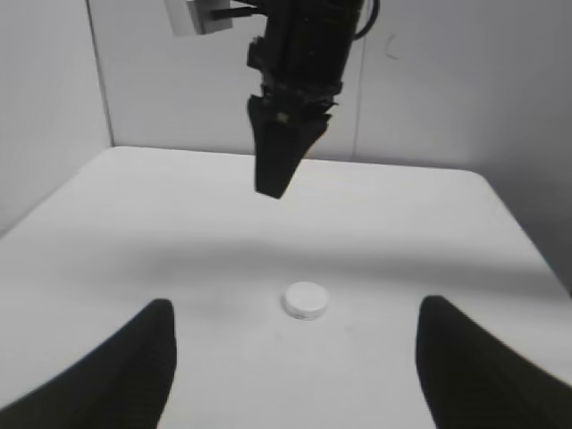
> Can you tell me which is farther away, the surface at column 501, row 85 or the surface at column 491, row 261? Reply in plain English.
The surface at column 501, row 85 is more distant.
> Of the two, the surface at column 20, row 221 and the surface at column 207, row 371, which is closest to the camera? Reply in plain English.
That would be the surface at column 207, row 371.
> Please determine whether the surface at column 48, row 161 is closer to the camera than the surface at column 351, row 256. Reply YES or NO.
NO
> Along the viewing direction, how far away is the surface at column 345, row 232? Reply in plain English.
The depth is 0.526 metres.
